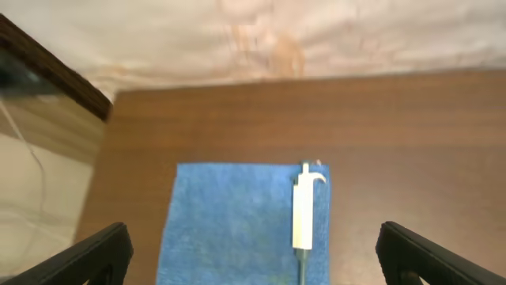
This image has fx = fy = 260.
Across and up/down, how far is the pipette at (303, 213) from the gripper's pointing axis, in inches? Go 2.9 inches right and 8.5 inches down.
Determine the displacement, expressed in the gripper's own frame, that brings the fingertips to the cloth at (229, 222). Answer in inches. It's 2.0 inches left, 10.0 inches down and 10.7 inches forward.
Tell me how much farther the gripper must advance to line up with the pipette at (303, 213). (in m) 0.259 meters ahead.
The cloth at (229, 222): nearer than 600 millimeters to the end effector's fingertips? Yes
